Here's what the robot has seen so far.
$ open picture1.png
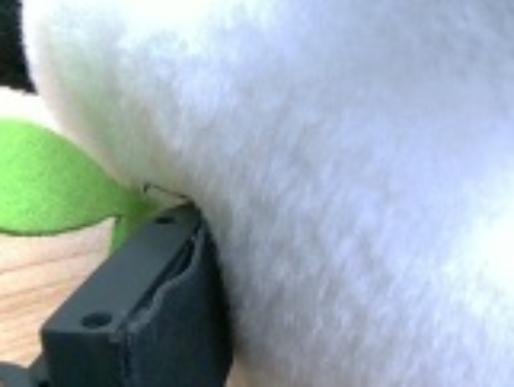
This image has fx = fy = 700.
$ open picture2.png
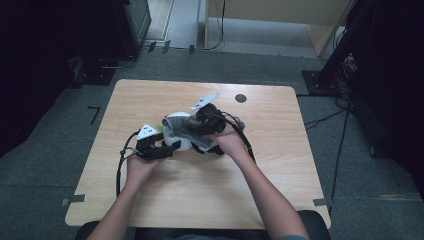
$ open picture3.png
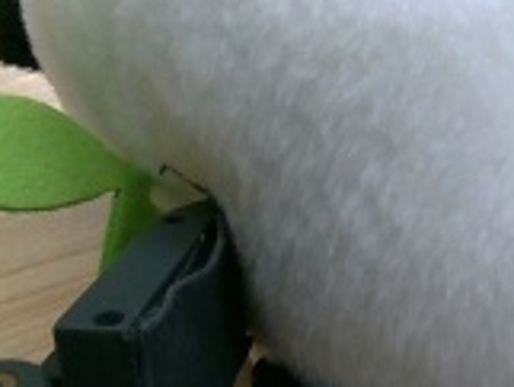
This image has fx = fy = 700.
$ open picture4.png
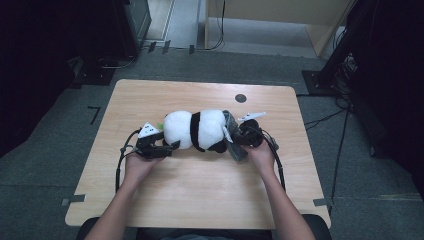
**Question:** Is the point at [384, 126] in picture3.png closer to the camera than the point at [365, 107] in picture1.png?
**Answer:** yes

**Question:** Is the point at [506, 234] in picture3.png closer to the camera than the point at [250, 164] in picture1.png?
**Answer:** yes

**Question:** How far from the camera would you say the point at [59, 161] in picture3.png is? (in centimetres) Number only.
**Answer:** 18.8

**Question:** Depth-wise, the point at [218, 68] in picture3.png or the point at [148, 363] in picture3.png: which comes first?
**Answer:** point at [148, 363] in picture3.png

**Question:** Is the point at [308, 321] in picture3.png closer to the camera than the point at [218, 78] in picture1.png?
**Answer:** yes

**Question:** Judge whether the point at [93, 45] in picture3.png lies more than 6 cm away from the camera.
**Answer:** yes

